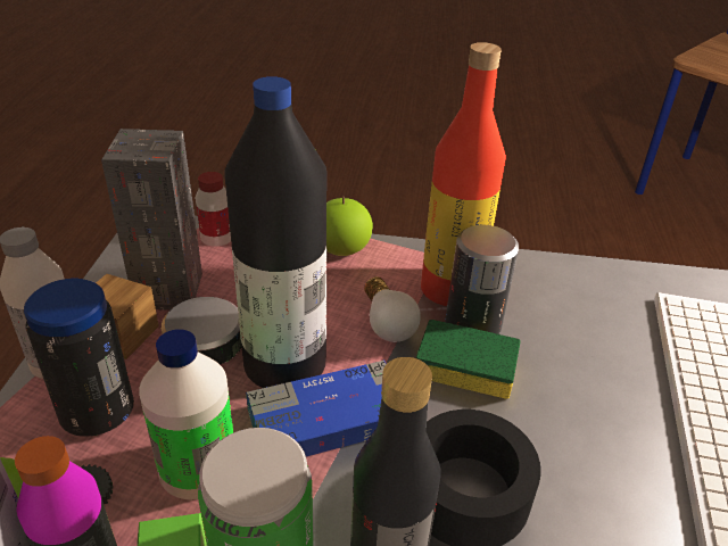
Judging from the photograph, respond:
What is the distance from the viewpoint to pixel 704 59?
203.7 centimetres

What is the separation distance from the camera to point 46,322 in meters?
0.568

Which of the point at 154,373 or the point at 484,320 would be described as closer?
the point at 154,373

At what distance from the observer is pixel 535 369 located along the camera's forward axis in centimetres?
74.6

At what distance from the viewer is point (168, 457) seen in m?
0.571

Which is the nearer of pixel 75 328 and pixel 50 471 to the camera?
pixel 50 471

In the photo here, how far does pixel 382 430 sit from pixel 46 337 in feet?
1.032

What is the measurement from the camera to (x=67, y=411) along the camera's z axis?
62.7 cm

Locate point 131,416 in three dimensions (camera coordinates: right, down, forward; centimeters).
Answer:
(-22.6, 14.0, 67.5)

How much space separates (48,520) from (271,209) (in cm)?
27.7

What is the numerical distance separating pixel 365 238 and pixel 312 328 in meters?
0.226

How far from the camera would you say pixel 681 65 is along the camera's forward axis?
201.5 centimetres

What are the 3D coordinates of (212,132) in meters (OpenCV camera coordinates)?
(-0.556, -0.515, 2.534)

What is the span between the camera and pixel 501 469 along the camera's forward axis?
630mm

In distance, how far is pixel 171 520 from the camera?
0.536 meters

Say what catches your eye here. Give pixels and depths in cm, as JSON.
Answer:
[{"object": "box", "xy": [322, 407], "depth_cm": 65.8}, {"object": "bottle", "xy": [59, 498], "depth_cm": 45.5}]

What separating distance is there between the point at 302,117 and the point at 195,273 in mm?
1946

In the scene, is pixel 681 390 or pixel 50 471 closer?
pixel 50 471
